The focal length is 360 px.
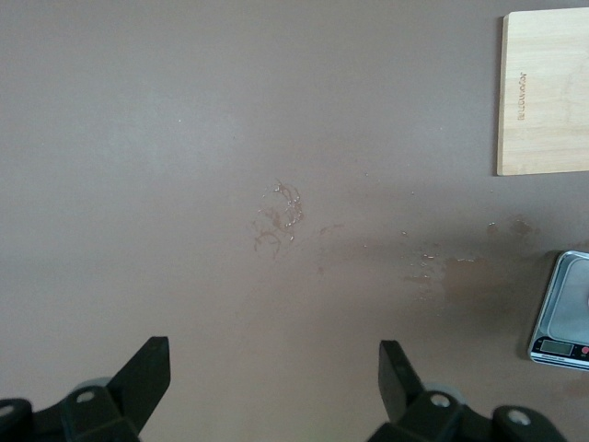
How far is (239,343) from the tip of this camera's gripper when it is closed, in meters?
0.489

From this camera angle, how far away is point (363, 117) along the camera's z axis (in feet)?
1.840

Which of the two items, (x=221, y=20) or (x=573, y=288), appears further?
(x=573, y=288)

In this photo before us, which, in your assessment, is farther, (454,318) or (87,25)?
(454,318)

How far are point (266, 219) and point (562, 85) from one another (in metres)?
0.508

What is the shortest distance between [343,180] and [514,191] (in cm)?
28.4

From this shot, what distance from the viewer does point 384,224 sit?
590 mm

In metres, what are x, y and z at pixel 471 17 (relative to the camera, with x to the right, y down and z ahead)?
(0.266, -0.317, 0.539)

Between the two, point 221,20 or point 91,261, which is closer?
point 221,20

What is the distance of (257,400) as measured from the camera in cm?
64.1

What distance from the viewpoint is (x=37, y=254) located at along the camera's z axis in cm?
59.0

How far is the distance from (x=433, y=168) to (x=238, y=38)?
14.45 inches

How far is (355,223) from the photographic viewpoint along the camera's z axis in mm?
589

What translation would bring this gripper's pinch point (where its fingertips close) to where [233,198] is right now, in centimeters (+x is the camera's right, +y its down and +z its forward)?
(-9.4, -10.5, 41.5)

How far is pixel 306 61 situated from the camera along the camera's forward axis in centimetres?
54.6

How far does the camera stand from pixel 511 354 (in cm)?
63.3

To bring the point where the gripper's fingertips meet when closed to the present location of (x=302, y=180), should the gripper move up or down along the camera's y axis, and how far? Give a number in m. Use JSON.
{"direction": "up", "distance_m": 0.135}

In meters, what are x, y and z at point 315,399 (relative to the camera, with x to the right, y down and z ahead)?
(0.032, 0.315, 0.643)

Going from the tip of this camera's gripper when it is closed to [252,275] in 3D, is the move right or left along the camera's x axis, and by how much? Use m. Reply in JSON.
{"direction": "left", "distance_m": 0.065}

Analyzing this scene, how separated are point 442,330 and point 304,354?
246 mm

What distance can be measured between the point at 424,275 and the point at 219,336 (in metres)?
0.369

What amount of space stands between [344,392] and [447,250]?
0.312m

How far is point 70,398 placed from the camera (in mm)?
106

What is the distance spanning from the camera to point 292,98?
55.4 cm

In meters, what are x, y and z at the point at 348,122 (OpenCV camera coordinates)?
(0.080, -0.162, 0.562)
